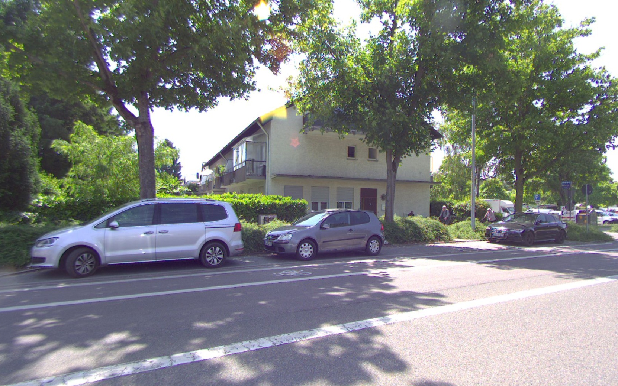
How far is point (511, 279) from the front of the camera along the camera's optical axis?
7.27 meters

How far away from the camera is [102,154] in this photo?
44.7ft

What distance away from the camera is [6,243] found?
8910 millimetres

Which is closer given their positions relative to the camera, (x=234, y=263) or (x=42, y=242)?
(x=42, y=242)

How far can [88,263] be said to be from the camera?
797 centimetres

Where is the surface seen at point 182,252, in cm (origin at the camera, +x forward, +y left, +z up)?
(884, 309, -140)

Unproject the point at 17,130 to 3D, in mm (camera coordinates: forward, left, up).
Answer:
(12529, 10029, 2062)

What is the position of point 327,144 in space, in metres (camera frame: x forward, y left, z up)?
(23.77, -1.19, 3.00)

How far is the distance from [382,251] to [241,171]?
1316cm

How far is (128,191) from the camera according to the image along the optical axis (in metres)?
15.9

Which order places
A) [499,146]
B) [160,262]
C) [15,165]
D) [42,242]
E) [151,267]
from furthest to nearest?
[499,146]
[15,165]
[160,262]
[151,267]
[42,242]

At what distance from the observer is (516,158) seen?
2156 cm

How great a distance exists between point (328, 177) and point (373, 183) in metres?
3.58

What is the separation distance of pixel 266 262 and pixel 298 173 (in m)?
12.2

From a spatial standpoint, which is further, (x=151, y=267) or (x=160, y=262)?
(x=160, y=262)

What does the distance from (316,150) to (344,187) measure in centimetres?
303

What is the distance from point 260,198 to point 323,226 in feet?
22.1

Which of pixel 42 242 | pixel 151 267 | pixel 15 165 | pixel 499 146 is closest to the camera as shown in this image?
pixel 42 242

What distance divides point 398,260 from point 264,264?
3741 mm

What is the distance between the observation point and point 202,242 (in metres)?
9.31

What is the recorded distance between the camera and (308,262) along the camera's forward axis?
9879 mm

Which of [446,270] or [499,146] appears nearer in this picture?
[446,270]

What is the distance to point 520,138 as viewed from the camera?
64.6 feet
